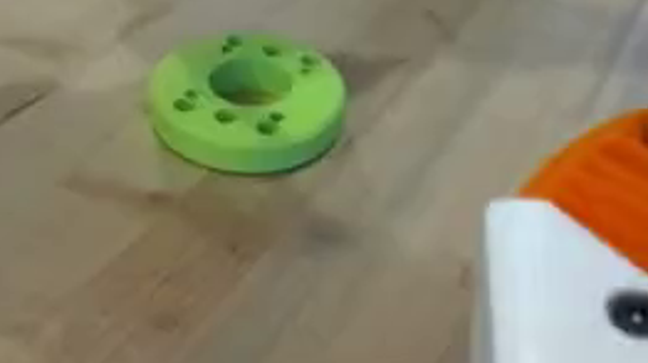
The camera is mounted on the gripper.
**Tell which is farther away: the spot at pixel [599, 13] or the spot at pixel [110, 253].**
spot at pixel [599, 13]

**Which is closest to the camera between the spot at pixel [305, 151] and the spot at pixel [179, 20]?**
spot at pixel [305, 151]

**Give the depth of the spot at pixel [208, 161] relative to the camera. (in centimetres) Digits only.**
40.1

